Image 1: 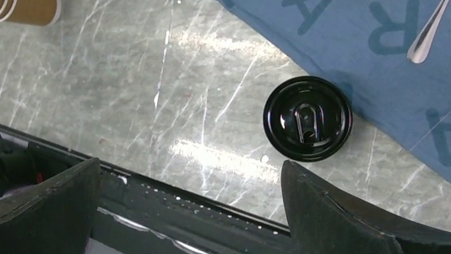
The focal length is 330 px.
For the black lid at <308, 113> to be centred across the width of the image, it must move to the left.
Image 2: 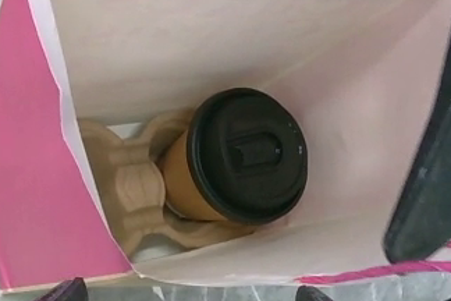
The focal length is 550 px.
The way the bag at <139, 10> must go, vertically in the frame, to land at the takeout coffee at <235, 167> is down.
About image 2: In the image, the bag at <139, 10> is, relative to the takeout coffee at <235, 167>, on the left.
